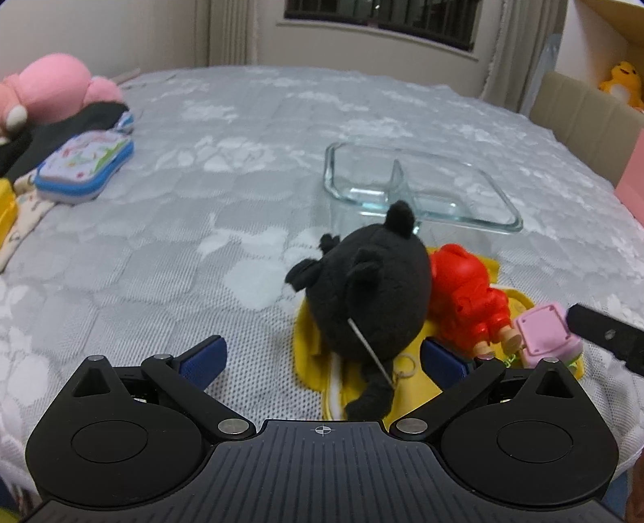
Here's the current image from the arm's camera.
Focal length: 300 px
Which is closer: the yellow cloth pouch at column 314, row 342, the blue-rimmed pouch at column 87, row 164? Answer: The yellow cloth pouch
Tell me which of the pink-green toy at column 545, row 334 and the black plush cat at column 375, row 293 is more distant from the lens. Answer: The pink-green toy
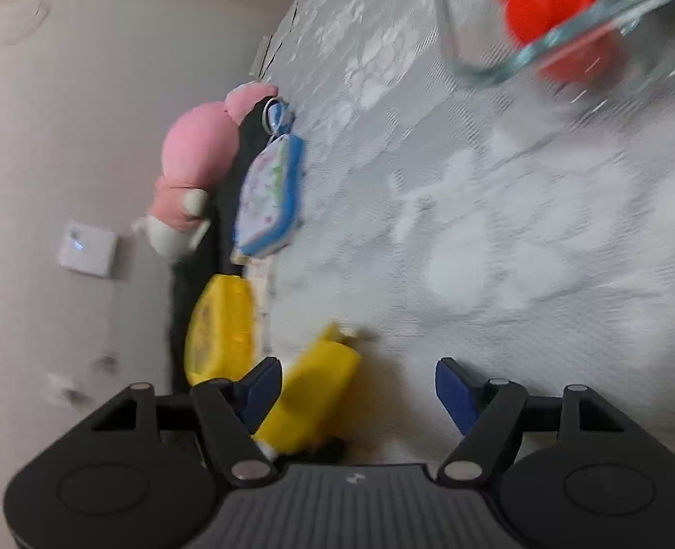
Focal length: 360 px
Which is closer: the spot at pixel column 496, row 372, the spot at pixel column 121, row 179? Answer: The spot at pixel column 496, row 372
Tell me which of the spot at pixel column 369, row 249 and the spot at pixel column 429, row 421 is more distant from the lens. Answer: The spot at pixel column 369, row 249
